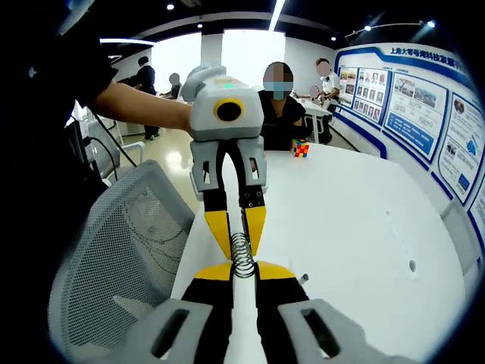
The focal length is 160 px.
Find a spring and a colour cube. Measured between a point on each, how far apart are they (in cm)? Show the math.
Spring: at (243, 250), depth ~ 12.9 cm
Colour cube: at (300, 147), depth ~ 58.8 cm
Offset in the image plane ~ 30.3 cm
Depth offset = 58.8 - 12.9 = 45.9 cm
Total distance = sqrt(offset in the image plane**2 + depth offset**2) = sqrt(30.3**2 + 45.9**2) = 55.0 cm
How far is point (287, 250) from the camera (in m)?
0.296
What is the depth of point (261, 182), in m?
0.160
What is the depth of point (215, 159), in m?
0.165
